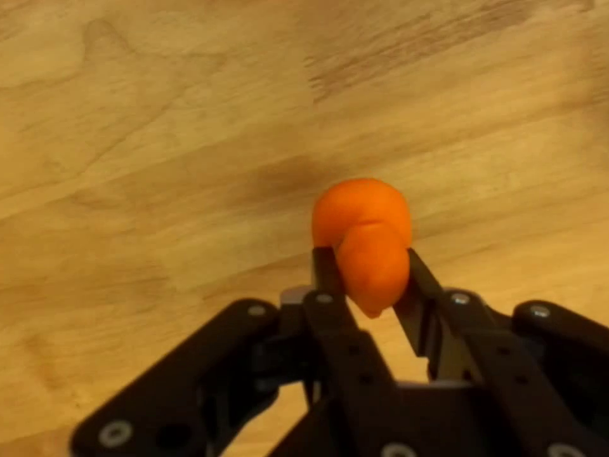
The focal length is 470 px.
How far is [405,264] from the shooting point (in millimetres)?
151

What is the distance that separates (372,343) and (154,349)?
22.3 cm

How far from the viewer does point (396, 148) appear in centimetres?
23.9

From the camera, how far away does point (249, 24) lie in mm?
210

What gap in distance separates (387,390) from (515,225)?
204 millimetres

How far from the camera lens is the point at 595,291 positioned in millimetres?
284

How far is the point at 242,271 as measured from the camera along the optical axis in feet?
0.88

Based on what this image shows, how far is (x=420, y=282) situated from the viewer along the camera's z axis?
0.468 ft

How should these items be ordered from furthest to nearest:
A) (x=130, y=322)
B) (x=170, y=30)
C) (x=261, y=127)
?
(x=130, y=322), (x=261, y=127), (x=170, y=30)

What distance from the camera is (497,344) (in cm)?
10.2

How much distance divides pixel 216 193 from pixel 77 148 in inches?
2.89

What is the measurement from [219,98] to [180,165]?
4.1 centimetres

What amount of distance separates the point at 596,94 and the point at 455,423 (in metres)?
0.21

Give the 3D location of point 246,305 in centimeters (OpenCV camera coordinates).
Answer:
(-1.5, 2.0, 12.0)

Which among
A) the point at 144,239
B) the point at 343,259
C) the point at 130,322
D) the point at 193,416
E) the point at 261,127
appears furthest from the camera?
the point at 130,322

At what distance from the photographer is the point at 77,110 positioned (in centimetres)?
22.2

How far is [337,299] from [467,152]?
0.15 m

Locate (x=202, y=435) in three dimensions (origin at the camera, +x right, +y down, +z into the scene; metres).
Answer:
(-0.019, 0.038, 0.083)

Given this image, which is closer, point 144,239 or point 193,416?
point 193,416

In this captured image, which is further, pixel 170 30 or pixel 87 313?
pixel 87 313

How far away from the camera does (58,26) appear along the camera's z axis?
0.676 ft

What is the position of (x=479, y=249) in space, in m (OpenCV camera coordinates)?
(0.098, 0.012, 0.267)

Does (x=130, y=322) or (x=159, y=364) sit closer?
(x=159, y=364)
